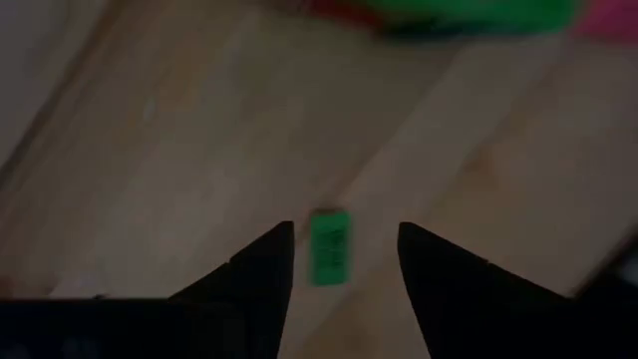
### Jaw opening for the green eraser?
I'd estimate 2.4 cm.

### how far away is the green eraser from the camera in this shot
19.4 cm, roughly.

